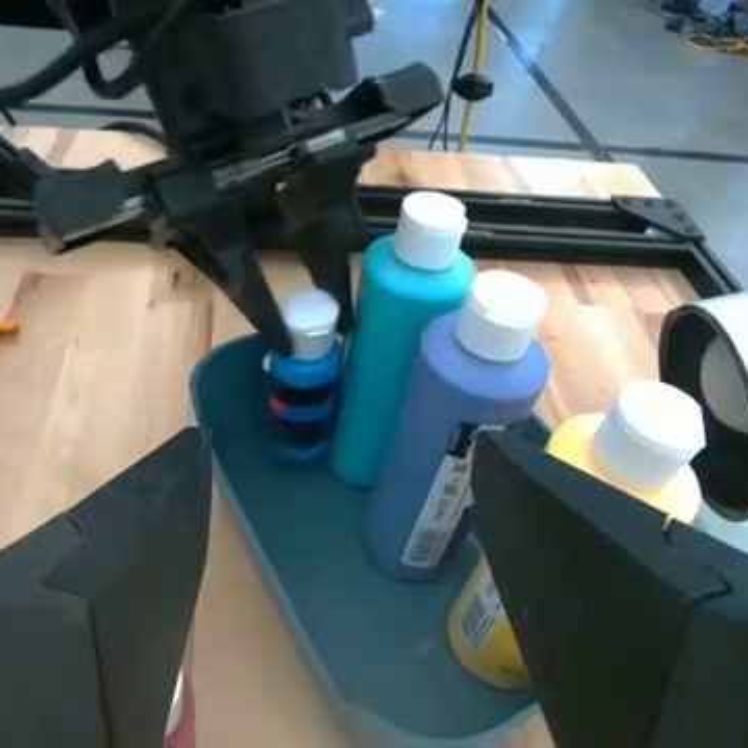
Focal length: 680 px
Which one, up or down in the camera frame, makes the tool point straight at the yellow bottle seen at column 493, row 636?
Answer: Head down to aim at the yellow bottle seen at column 493, row 636.
Looking down the gripper's axis, how far ahead of the tips is the small blue bottle seen at column 302, row 375? [inches] A rough figure will do.
Answer: 8 inches forward.
Does the teal bottle seen at column 395, row 331 lie left or right of the jaws?
Answer: Right!
